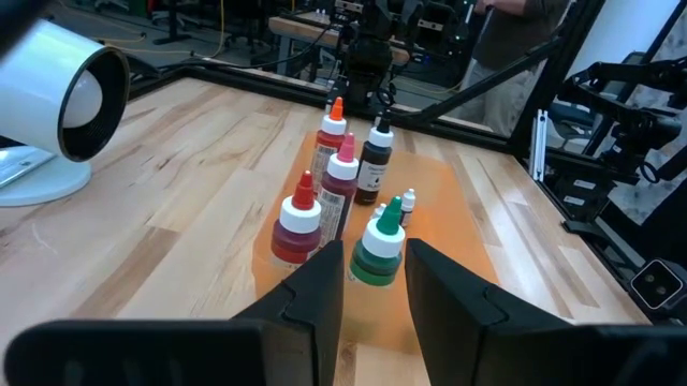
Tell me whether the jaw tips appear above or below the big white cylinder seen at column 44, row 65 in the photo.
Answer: The jaw tips appear below the big white cylinder seen at column 44, row 65 in the photo.
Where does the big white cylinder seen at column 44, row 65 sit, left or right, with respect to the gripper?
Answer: Left.
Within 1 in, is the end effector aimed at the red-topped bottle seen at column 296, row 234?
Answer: No.
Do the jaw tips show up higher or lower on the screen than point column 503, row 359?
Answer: In the image, the jaw tips appear higher than point column 503, row 359.
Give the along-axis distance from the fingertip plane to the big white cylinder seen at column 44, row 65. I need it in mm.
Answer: That'd be 181 mm.
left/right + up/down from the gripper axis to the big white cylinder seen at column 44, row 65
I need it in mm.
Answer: Move the gripper 238 mm to the left and 60 mm up.
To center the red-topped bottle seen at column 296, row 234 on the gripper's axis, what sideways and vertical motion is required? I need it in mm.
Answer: Aligning the claw with the red-topped bottle seen at column 296, row 234 in the gripper's own frame takes 43 mm to the left and 46 mm down.
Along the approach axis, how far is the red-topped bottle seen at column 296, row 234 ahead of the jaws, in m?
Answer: Roughly 0.111 m.
